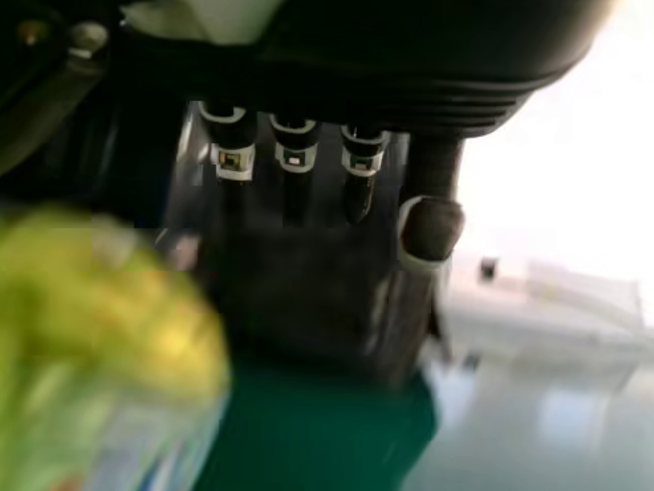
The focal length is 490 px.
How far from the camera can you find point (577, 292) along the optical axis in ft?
2.320

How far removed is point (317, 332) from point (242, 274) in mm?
40

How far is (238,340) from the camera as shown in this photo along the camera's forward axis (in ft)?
0.669

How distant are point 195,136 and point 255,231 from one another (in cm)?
5.3

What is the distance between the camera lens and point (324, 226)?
20.0cm

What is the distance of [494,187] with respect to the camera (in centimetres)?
74.6

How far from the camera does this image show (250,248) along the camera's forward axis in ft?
0.671

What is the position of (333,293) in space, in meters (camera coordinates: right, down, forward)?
(0.003, 0.020, 0.198)

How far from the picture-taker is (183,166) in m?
0.215

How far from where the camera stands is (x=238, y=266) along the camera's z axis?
8.08 inches

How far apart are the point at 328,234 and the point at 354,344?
46 mm

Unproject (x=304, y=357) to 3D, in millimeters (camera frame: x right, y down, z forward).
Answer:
(-9, 46, 199)

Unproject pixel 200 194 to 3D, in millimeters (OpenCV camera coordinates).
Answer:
(-55, -22, 211)

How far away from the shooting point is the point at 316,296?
0.653 feet

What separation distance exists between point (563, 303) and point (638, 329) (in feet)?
0.406

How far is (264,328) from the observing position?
20.2 cm

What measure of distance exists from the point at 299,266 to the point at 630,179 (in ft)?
2.309
